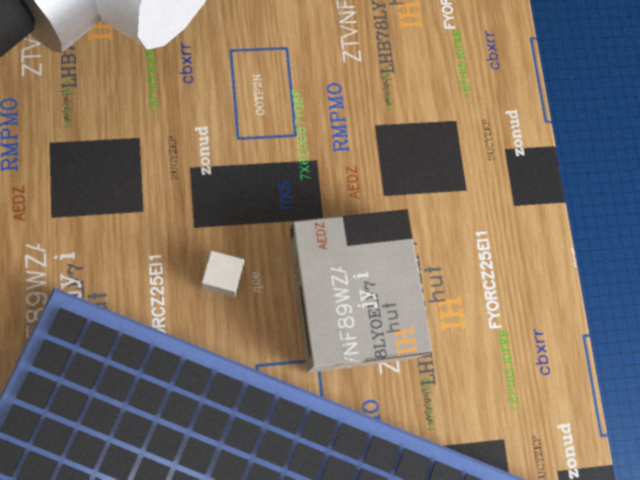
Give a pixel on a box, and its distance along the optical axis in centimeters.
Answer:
[358,290], 46.7 centimeters

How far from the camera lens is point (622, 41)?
1645 mm

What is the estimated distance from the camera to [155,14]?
17.27 inches

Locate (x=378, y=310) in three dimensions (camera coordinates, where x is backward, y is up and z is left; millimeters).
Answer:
(-465, -40, -33)

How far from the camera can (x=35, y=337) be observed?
46.2 centimetres

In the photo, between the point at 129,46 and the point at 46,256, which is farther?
the point at 129,46

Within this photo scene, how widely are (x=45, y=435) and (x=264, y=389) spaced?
120mm

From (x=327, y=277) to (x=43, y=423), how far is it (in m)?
0.17

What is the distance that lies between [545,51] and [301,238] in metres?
1.29

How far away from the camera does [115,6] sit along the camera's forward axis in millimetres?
424

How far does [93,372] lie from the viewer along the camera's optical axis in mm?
458

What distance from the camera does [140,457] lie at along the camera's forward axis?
0.45 meters

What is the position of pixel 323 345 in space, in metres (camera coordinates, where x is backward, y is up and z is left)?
(-0.457, -0.058, -0.002)

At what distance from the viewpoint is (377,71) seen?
541 millimetres

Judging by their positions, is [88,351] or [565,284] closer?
[88,351]

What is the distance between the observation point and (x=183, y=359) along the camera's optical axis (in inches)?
18.43

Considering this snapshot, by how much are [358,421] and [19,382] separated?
189 millimetres

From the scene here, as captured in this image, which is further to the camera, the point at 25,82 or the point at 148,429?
the point at 25,82
